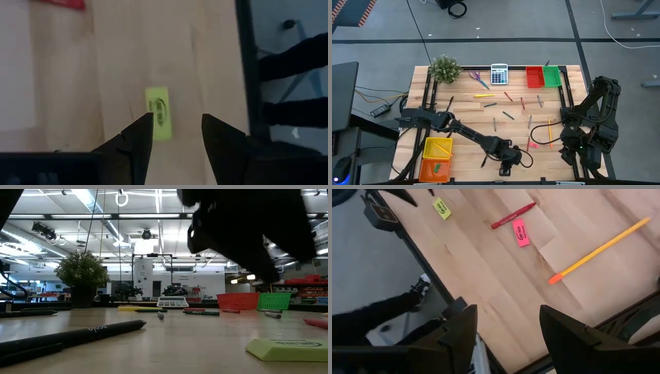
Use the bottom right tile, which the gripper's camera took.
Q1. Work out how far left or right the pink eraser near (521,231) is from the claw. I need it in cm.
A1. 3.7 centimetres to the right.

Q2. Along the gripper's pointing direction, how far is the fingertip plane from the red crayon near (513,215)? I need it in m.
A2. About 0.228 metres.

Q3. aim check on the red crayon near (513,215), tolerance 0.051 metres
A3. No.

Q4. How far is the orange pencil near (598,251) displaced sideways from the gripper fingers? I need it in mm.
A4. 158 millimetres to the right.

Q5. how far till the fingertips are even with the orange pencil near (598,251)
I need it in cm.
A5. About 17.1 centimetres.

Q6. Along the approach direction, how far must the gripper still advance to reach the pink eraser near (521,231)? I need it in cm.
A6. About 21.6 centimetres.

